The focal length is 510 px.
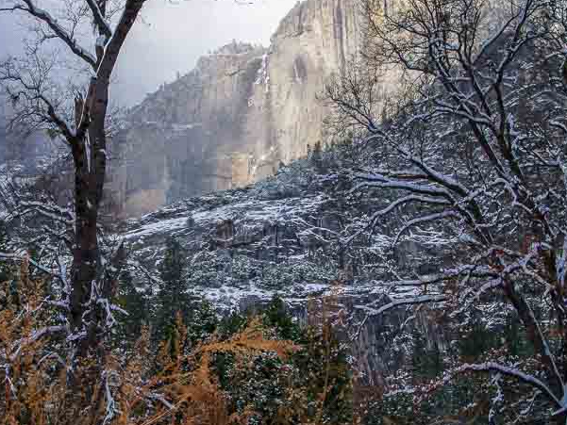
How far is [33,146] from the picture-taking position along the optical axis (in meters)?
7.41

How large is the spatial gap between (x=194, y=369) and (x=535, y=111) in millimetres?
8577

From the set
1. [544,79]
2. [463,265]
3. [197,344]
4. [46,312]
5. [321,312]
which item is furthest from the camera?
[544,79]

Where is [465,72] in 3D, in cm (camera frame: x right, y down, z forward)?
(314, -244, 938)

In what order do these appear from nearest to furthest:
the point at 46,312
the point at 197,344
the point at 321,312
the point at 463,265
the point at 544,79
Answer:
1. the point at 197,344
2. the point at 321,312
3. the point at 46,312
4. the point at 463,265
5. the point at 544,79

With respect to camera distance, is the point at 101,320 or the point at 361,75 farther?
the point at 361,75

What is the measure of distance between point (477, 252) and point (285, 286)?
7210 cm

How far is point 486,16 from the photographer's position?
32.0 ft

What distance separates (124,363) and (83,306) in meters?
2.24

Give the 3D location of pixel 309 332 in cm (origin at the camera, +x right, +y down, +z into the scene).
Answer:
(16, 73, 315)

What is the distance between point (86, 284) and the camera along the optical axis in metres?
5.75

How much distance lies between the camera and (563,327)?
24.2 ft

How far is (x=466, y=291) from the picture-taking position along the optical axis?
7.33 meters

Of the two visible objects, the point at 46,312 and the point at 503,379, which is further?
the point at 503,379

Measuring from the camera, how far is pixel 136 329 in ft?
90.7

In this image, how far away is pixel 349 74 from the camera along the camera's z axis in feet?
32.4

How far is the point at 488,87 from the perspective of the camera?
9170 millimetres

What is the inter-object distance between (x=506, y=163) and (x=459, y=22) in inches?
101

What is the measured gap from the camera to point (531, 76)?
938cm

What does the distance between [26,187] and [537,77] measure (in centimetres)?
884

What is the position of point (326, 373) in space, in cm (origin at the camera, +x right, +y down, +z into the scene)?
(20, 76, 244)

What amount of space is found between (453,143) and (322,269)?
10.9 ft
